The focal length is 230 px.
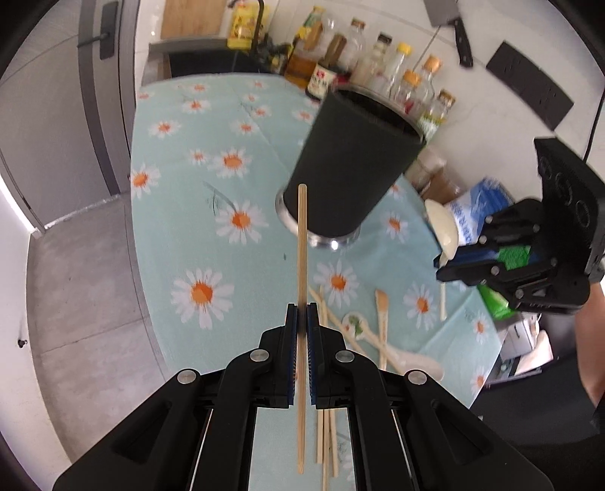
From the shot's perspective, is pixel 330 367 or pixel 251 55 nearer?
pixel 330 367

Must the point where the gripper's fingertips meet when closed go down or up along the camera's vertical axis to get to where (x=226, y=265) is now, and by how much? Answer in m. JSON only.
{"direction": "up", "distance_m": 0.021}

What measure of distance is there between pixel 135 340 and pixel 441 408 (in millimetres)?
1182

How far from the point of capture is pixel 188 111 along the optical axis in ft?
1.138

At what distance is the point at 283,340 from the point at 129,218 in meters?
1.429

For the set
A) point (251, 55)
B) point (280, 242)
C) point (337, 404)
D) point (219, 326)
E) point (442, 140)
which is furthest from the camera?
point (251, 55)

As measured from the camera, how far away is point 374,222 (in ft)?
1.108

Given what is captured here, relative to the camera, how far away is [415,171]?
399mm

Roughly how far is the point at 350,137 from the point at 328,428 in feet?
0.864

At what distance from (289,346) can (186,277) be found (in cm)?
16.8

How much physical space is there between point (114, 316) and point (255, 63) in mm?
1252

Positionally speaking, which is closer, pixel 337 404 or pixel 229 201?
pixel 337 404

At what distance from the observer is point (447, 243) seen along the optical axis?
12.8 centimetres

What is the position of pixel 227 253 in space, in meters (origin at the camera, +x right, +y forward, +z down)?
(-0.081, 0.240, 0.001)

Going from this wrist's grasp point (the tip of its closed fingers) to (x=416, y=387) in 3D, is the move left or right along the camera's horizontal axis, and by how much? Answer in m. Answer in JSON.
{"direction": "right", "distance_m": 0.037}

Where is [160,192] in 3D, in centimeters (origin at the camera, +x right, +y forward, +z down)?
(-18.0, 24.8, -7.5)

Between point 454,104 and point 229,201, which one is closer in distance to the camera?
point 229,201

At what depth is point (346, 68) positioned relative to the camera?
0.429 m

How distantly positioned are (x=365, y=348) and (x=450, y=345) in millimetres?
152

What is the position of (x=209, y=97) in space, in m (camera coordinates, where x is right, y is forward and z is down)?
(-0.203, 0.392, -0.334)

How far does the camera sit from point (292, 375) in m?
0.075

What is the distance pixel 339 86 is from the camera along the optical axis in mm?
187

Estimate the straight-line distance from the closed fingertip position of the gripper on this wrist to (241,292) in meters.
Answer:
0.113

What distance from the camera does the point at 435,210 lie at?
0.435 feet

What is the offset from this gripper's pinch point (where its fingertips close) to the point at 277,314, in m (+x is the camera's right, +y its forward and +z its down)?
(-0.026, 0.095, 0.027)

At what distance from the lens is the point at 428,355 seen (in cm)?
25.3

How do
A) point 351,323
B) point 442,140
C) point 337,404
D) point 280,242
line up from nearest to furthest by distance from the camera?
1. point 337,404
2. point 351,323
3. point 280,242
4. point 442,140
